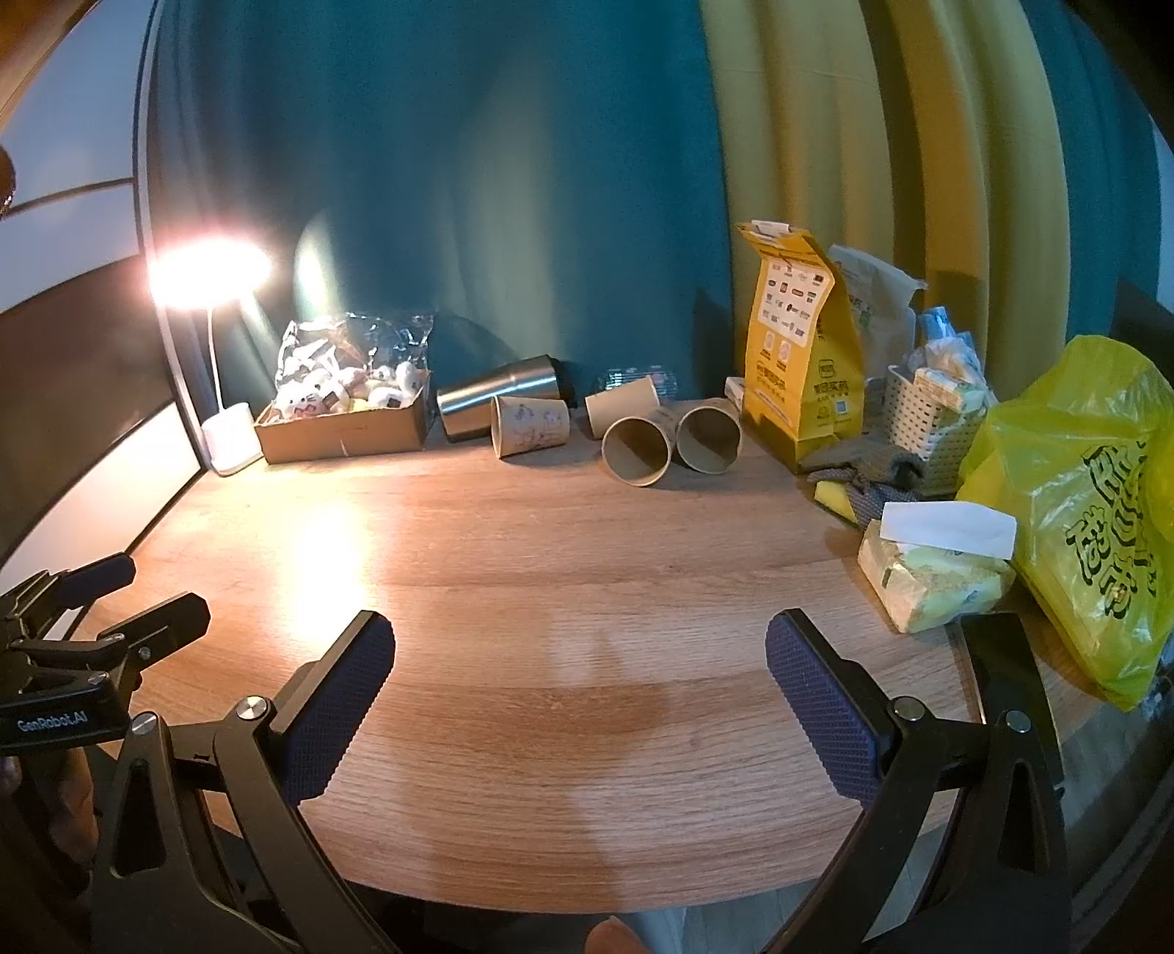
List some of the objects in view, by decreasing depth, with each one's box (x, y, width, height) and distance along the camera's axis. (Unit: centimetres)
stainless steel tumbler: [437, 355, 124, 86]; 54.4 cm
cardboard box: [255, 383, 176, 81]; 53.6 cm
paper cup: [585, 376, 75, 64]; 51.8 cm
paper cup: [490, 396, 80, 63]; 50.1 cm
paper cup: [602, 407, 75, 80]; 49.4 cm
paper cup: [676, 398, 67, 77]; 48.5 cm
cardboard box: [738, 222, 126, 248]; 41.0 cm
yellow sponge: [814, 480, 42, 44]; 38.6 cm
white woven basket: [883, 366, 102, 130]; 34.6 cm
gray cloth: [799, 436, 126, 55]; 34.3 cm
tissue pack: [914, 367, 71, 47]; 29.2 cm
tissue pack: [858, 520, 157, 113]; 24.8 cm

